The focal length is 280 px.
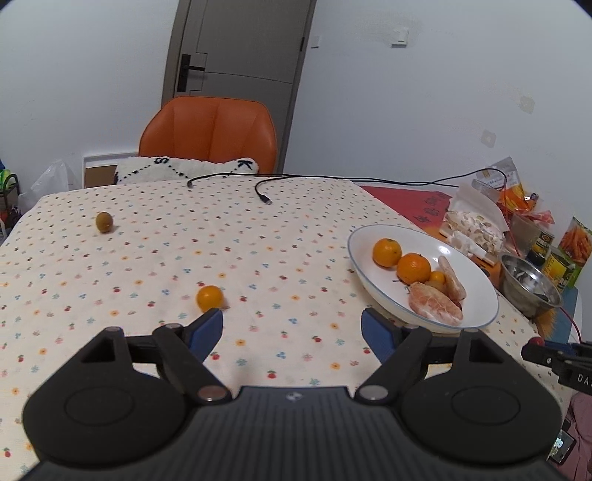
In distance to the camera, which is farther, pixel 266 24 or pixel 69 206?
pixel 266 24

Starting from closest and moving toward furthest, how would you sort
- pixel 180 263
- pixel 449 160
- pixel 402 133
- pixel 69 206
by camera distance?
pixel 180 263, pixel 69 206, pixel 449 160, pixel 402 133

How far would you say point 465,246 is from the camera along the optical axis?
1.381 feet

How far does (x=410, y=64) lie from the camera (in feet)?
3.04

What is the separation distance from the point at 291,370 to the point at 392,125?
46.57 inches

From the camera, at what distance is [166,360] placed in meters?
0.07

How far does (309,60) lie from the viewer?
5.060 ft

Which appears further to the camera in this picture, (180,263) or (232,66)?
(232,66)

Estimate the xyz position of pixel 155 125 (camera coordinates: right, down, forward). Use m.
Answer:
(-0.472, -0.415, 0.791)

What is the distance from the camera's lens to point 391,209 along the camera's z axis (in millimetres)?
566

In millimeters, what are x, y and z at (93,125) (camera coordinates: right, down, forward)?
(-1188, -720, 1186)

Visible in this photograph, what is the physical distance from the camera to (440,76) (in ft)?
2.71

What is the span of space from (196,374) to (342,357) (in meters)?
0.18

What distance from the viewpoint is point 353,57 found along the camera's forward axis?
1205mm

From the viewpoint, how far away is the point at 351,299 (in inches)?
11.46

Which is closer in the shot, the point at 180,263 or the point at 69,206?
the point at 180,263

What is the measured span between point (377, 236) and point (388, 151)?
92.9cm

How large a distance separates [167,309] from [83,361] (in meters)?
0.17

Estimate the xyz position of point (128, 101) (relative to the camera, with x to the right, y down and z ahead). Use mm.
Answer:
(-973, -854, 1239)

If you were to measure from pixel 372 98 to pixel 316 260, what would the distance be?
1158 millimetres

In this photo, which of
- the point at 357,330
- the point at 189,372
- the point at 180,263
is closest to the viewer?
the point at 189,372

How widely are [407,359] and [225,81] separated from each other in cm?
180.7

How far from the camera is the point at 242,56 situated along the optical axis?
140.8 centimetres
